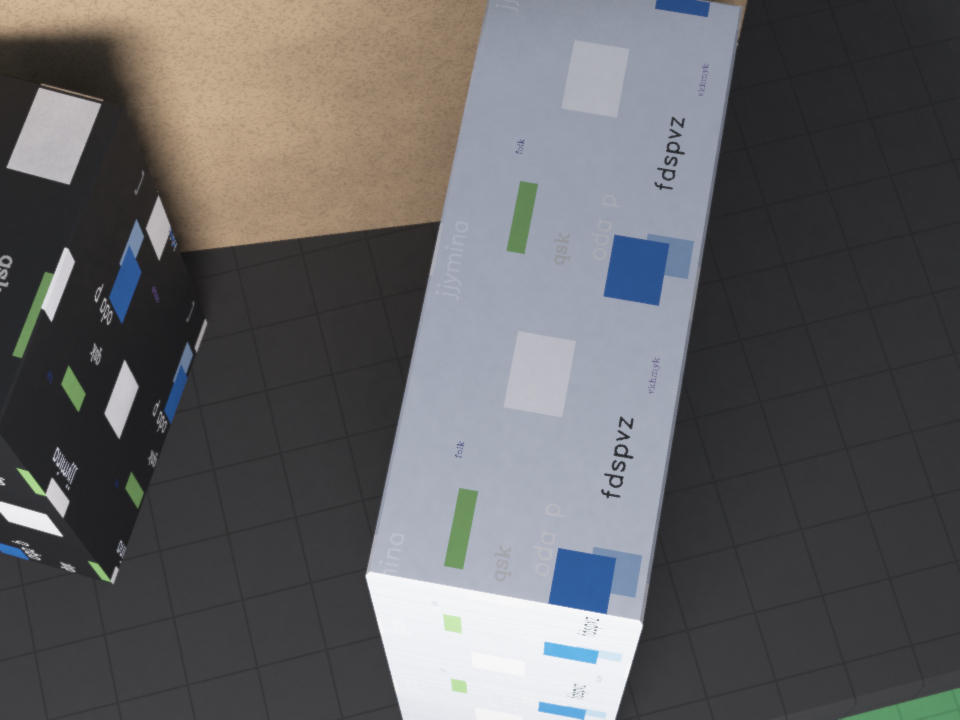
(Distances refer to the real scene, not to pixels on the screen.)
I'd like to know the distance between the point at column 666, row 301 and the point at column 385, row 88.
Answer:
around 17.1 cm
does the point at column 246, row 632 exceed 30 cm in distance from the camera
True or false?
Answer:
true
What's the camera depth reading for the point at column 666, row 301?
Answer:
around 49.4 cm
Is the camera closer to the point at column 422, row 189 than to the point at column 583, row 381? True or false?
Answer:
false
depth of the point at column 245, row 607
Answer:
around 68.3 cm
